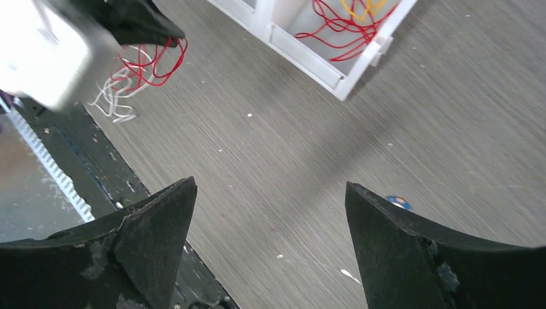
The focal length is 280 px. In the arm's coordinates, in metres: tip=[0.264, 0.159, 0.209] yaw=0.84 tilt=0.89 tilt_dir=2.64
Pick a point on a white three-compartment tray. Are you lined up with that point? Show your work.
White three-compartment tray: at (273, 19)
Spot straight below the gripper: (315, 166)
Error right in the picture ~ -0.038 m
Error up in the picture ~ 0.158 m
Picture right, in the arm's axes = (cos(yaw), sin(yaw)) = (cos(0.84), sin(0.84)) = (0.667, 0.745)
Picture up, in the arm's axes = (-sin(yaw), cos(yaw)) = (-0.745, 0.667)
Move = error right * picture right + error up * picture up = -0.038 * (0.667, 0.745) + 0.158 * (-0.745, 0.667) = (-0.143, 0.077) m
New position = tip + move = (0.264, 0.159) + (-0.143, 0.077) = (0.121, 0.236) m
Distance to move = sqrt((-0.143)**2 + 0.077**2) = 0.162 m
Lined up (within 0.02 m)? 0.162 >= 0.02, so no
